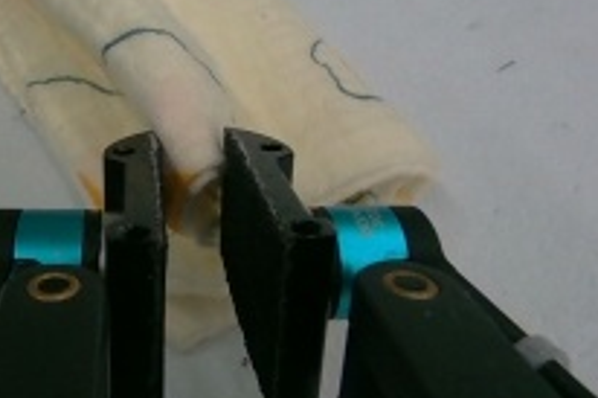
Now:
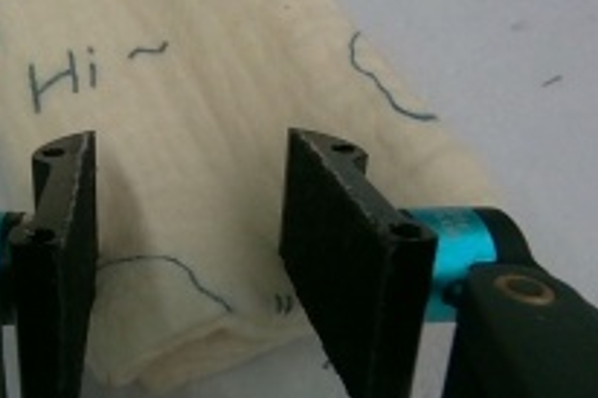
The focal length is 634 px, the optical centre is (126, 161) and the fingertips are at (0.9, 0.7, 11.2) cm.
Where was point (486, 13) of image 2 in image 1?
[444, 19]
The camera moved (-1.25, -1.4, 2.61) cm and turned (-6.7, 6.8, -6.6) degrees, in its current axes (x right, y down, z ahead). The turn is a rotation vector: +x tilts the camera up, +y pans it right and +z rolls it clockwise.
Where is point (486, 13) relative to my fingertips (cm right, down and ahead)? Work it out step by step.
In image 1: (444, 19)
Lens distortion: small
Without the rotation = (444, 19) rotated by (6.7, -6.8, 6.6) degrees = (380, -19)
Disparity in x = 380 - 486 = -106 px
Pixels from centre = 380 - 126 = 254 px
Depth = (focal length * move right - pixels from centre * move ahead) / disparity = (634 * (-1.25) - 254 * 2.61) / (-106) = (-792.5 - 662.94) / (-106) = -1455.44 / (-106) = 13.7 cm
Right of the camera = (x - centre x) * depth / focal length = (486 - 126) * 13.7 / 634 = 7.8 cm
Down from the camera = (y - centre y) * depth / focal length = (13 - 161) * 13.7 / 634 = -3.2 cm
Offset = (right, down, depth) - fingertips = (7.8, -3.2, 13.7) - (0.9, 0.7, 11.2) = (6.9, -3.9, 2.5) cm
Would the fingertips close on that exact spot? no
